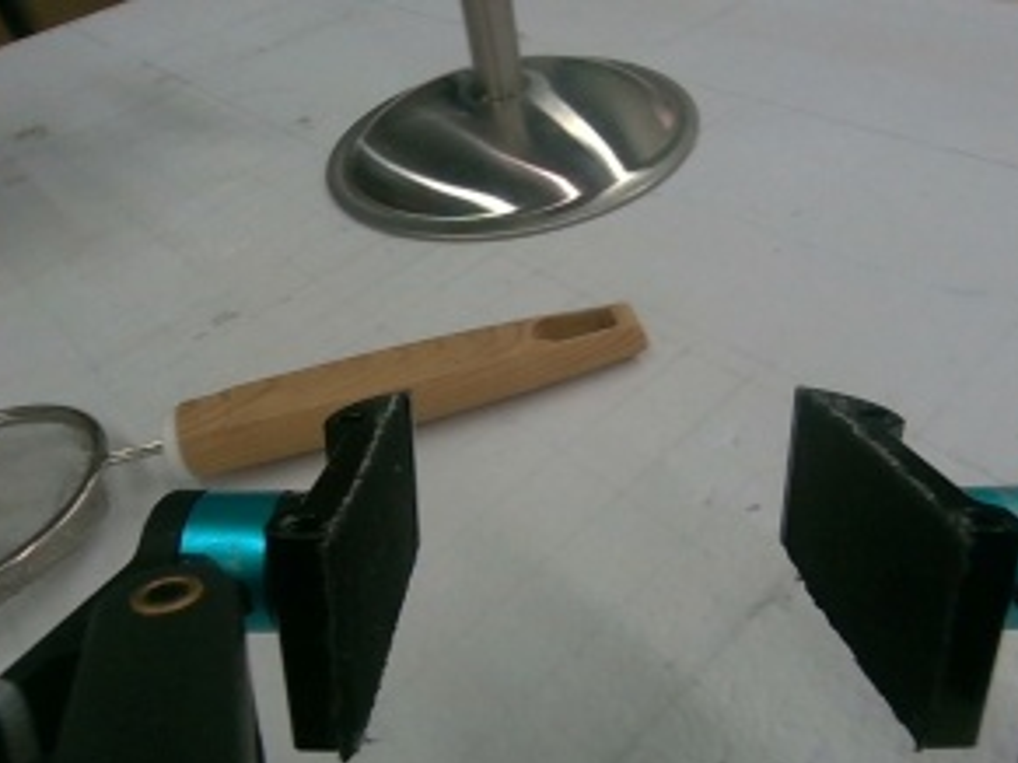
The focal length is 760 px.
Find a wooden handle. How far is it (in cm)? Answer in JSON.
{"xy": [253, 425], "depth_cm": 18.2}
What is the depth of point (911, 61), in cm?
30.4
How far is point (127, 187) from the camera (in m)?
0.33
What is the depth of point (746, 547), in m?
0.16
